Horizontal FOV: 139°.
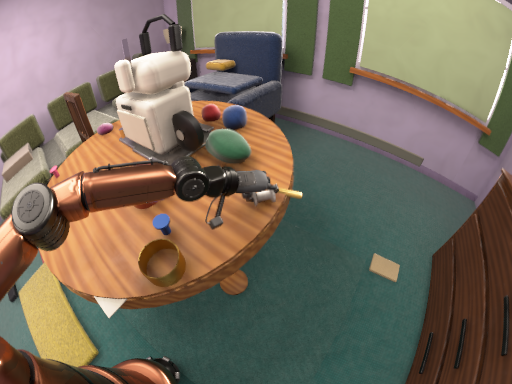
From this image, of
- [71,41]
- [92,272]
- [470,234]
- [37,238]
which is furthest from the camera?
[71,41]

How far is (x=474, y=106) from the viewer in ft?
3.457

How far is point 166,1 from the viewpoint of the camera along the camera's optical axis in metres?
2.108

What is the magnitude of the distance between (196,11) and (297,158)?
7.775 feet

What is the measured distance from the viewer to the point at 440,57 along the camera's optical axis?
3.422 ft

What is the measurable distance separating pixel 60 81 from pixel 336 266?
3.494 metres

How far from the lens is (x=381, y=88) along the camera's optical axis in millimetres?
1642

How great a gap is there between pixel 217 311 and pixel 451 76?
252.3cm

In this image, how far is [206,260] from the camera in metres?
0.443

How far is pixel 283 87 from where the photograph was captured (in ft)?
7.422

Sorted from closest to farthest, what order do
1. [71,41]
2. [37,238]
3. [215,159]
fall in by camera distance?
[37,238] < [215,159] < [71,41]

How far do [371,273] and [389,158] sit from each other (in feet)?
4.798

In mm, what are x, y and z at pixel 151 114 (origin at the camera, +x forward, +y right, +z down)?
(582, -331, -245)

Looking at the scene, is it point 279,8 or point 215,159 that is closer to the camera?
point 215,159

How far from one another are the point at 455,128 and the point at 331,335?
213.7cm

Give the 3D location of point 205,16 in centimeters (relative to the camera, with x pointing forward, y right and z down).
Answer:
(199.5, -64.5, -224.3)

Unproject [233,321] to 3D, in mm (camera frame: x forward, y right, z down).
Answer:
(966, -118, 681)

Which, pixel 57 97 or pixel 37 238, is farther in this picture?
pixel 57 97

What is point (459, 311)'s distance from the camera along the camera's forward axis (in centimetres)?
56.3

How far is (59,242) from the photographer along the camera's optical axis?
0.247m

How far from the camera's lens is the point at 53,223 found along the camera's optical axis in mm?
219

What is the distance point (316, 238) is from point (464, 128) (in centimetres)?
188.7

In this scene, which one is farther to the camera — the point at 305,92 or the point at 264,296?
the point at 305,92
